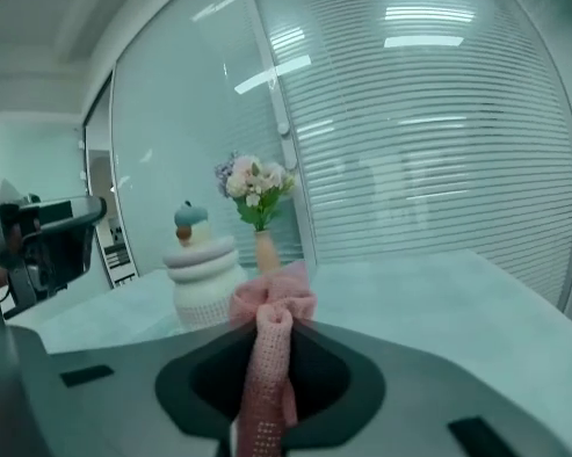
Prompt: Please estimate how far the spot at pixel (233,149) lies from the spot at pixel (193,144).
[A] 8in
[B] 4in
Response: A

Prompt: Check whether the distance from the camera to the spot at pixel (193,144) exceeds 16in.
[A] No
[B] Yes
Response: B

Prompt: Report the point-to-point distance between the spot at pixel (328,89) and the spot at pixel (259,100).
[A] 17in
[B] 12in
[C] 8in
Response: C

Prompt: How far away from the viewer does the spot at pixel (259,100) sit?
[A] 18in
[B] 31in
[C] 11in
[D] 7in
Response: A

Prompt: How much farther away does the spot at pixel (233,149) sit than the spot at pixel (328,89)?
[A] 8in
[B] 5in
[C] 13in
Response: B

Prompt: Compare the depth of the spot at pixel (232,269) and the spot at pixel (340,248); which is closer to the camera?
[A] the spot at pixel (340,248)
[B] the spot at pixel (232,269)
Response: B

